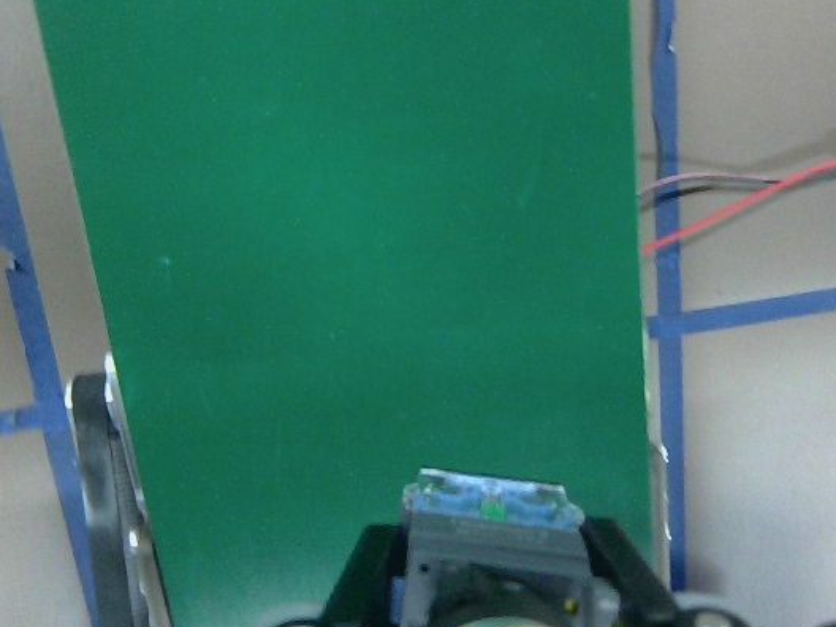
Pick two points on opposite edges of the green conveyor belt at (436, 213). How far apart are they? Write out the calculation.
True size ≈ 14.7 cm
Opposite edges: (100, 288), (632, 171)
Size in pixels = √((632 - 100)² + (288 - 171)²) = 545 px
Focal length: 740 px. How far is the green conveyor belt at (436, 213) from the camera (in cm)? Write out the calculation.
Depth = focal length · true size / size in pixels = 740 · 14.7 / 545 = 20.0 cm
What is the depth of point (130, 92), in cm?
18.3
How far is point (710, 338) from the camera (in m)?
0.298
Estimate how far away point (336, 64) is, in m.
0.189
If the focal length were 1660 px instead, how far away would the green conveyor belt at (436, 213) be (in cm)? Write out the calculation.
Depth = focal length · true size / size in pixels = 1660 · 14.7 / 545 = 44.8 cm
